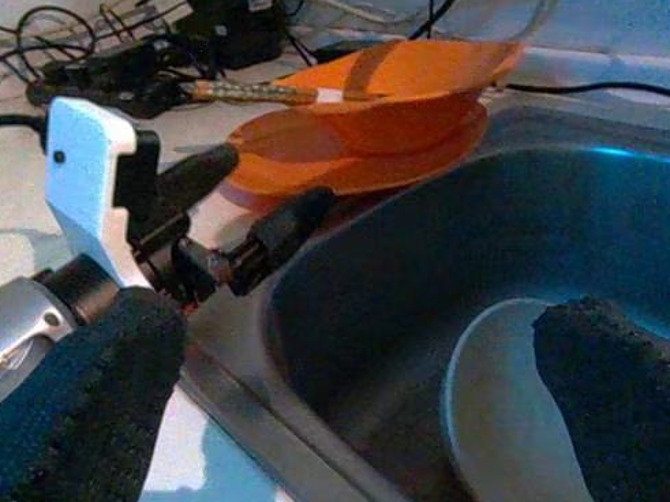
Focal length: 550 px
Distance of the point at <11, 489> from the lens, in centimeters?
5.6 cm
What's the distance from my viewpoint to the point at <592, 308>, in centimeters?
9.2 cm
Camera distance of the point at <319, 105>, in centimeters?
38.7 cm
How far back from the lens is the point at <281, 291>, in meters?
0.330 m
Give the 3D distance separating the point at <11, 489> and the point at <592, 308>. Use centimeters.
8.7 cm
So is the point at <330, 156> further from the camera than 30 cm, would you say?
yes
